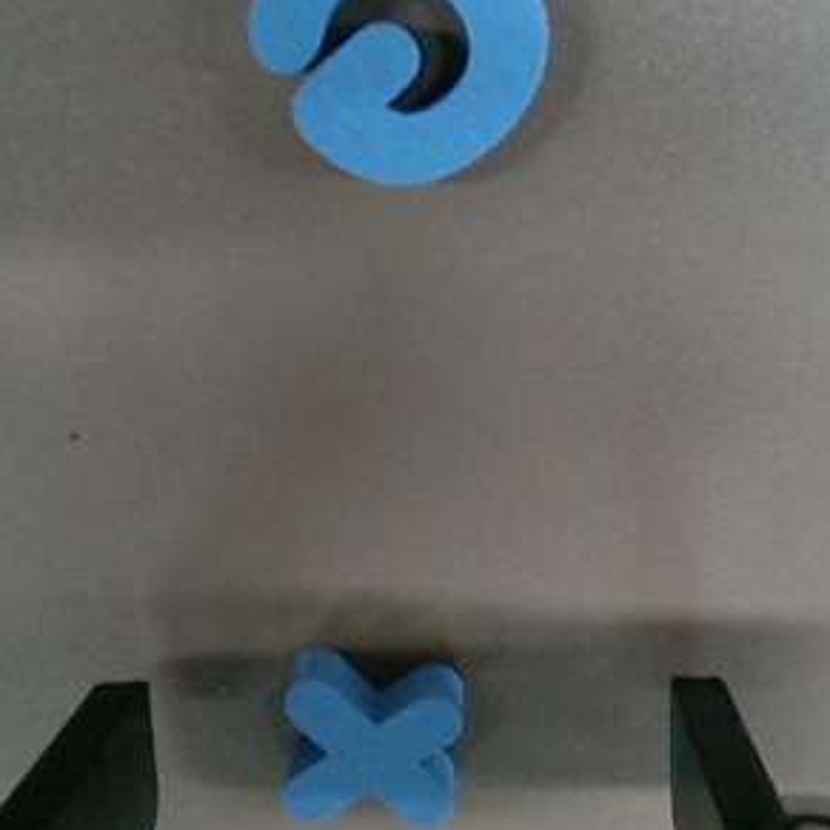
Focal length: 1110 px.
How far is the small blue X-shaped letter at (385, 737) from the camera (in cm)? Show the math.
Physical size ≈ 2.1 cm
Edge pixels: (299, 735), (453, 739)
Size in pixels = √((453 − 299)² + (739 − 735)²) = 154 px
Depth = focal length × physical size ÷ size in pixels = 1110 × 2.1 ÷ 154 = 15.1 cm
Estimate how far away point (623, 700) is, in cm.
15.5
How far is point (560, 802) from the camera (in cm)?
16.0
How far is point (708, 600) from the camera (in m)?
0.150
